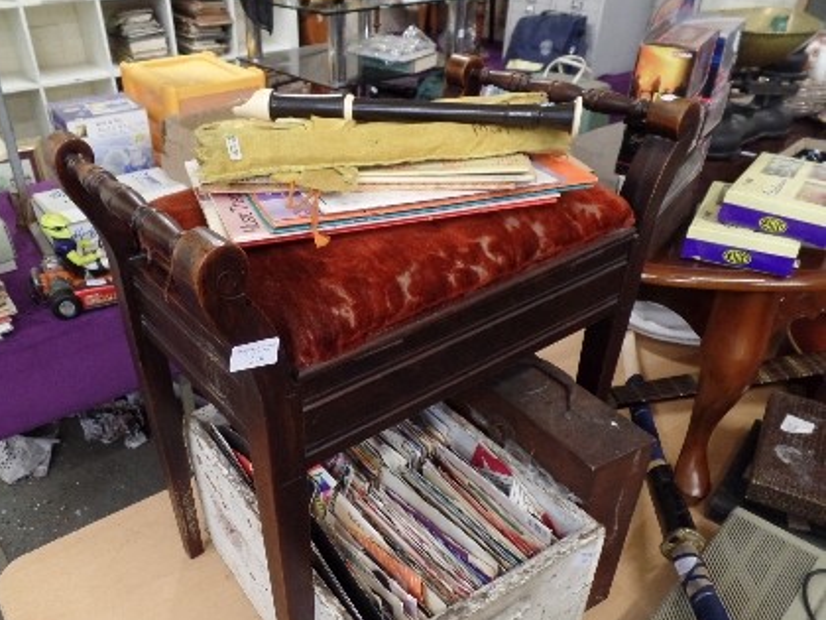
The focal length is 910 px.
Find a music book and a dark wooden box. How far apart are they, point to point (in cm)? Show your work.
Music book: pixel (258, 233), depth ≈ 80.3 cm
Dark wooden box: pixel (569, 445), depth ≈ 96.8 cm
Gap across the image ≈ 38.0 cm
Depth gap = 96.8 - 80.3 = 16.5 cm
Distance = √(gap across the image² + depth gap²) = √(38.0² + 16.5²) = 41.4 cm
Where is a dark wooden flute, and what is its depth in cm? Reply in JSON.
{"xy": [410, 109], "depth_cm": 88.4}
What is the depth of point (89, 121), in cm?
165.1
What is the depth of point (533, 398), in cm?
103.8
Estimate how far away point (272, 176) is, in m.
0.847
